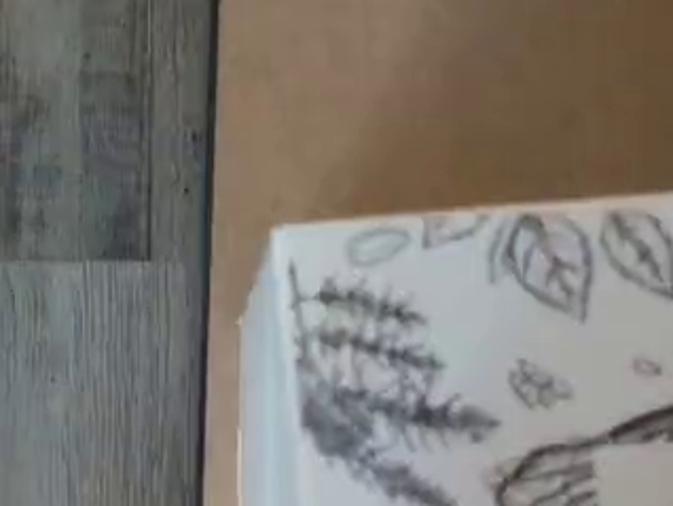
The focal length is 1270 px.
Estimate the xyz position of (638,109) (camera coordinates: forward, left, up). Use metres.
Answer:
(0.302, -0.070, 0.033)

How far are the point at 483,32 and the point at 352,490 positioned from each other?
0.681 feet

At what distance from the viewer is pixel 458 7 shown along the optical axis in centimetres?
30.0

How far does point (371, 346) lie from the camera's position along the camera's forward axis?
0.359 feet

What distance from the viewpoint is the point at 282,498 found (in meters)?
0.122

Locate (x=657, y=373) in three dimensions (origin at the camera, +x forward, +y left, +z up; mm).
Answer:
(109, -27, -10)

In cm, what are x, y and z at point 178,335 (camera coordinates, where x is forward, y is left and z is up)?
(36.1, 4.5, -2.4)

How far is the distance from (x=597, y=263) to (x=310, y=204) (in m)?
0.185

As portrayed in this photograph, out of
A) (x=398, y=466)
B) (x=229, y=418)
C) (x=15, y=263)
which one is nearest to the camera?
(x=398, y=466)

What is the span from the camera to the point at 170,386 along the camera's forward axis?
0.359 metres

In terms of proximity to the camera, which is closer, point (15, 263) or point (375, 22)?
point (375, 22)

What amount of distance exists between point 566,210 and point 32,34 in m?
0.280

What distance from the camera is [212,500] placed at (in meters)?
0.286

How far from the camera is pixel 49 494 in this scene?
1.155 ft

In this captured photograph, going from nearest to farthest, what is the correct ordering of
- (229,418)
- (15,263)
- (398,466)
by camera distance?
(398,466), (229,418), (15,263)

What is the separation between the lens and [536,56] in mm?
301

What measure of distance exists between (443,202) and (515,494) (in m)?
0.191

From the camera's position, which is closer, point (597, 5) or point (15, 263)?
point (597, 5)

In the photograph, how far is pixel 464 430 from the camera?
0.108m

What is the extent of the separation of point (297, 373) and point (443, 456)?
14 mm

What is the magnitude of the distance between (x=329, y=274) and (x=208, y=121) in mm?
262

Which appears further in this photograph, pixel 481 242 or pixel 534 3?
pixel 534 3

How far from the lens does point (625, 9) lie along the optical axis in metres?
0.304
